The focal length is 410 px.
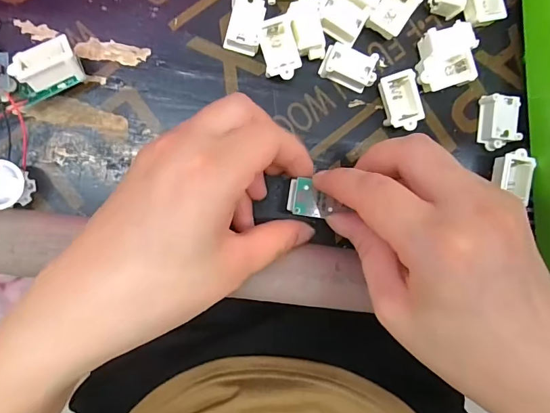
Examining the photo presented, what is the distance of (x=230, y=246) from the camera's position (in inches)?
6.65

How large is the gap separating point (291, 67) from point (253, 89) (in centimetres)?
2.5

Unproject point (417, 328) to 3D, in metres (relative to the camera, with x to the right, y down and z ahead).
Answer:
(0.056, 0.048, 0.163)

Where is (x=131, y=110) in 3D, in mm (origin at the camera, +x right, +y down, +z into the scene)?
(-75, -50, 210)

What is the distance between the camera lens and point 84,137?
0.207 m

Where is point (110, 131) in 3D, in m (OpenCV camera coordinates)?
(-0.085, -0.039, 0.209)

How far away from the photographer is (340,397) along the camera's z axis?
28.4 centimetres

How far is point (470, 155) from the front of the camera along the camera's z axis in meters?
0.238

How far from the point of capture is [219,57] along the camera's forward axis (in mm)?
215

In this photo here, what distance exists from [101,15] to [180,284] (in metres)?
0.148

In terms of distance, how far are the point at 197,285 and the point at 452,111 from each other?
17.1cm

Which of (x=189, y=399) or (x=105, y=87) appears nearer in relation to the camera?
(x=105, y=87)

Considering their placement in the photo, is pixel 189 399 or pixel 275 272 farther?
pixel 189 399

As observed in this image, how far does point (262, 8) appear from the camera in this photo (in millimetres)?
203

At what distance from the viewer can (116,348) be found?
159 mm

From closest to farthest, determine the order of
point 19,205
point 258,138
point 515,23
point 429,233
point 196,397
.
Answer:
point 429,233 → point 258,138 → point 19,205 → point 515,23 → point 196,397

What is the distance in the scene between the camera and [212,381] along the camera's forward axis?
291mm

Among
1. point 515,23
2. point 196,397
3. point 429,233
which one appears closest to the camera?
point 429,233

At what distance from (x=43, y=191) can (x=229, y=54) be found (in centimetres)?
12.0

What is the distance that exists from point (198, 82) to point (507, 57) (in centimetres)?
17.7

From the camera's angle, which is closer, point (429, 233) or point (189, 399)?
point (429, 233)

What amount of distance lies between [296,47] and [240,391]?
8.79 inches

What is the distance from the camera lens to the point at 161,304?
152mm
